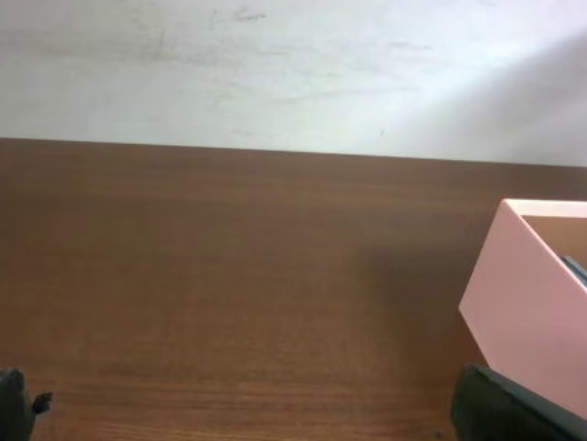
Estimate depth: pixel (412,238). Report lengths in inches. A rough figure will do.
18 inches

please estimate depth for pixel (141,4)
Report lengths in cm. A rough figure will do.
52 centimeters

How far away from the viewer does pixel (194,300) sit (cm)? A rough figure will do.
35 centimeters

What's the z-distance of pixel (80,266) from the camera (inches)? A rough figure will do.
15 inches

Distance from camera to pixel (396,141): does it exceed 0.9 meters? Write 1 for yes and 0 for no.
0

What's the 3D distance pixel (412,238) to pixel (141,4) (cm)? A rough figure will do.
41 centimeters

